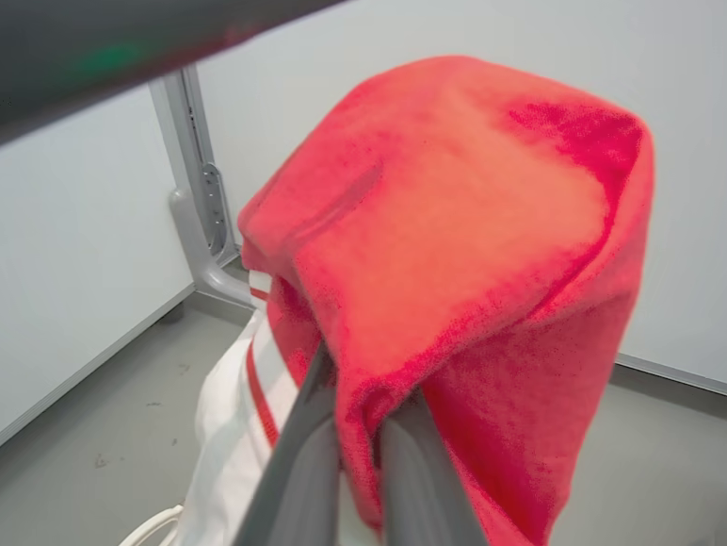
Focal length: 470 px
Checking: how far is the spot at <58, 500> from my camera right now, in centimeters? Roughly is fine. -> 55 cm
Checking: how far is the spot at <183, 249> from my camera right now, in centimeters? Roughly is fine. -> 73 cm
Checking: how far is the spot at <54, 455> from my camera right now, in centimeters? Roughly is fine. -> 60 cm
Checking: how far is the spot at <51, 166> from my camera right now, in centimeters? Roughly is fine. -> 51 cm
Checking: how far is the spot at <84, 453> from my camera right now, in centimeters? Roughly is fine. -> 60 cm
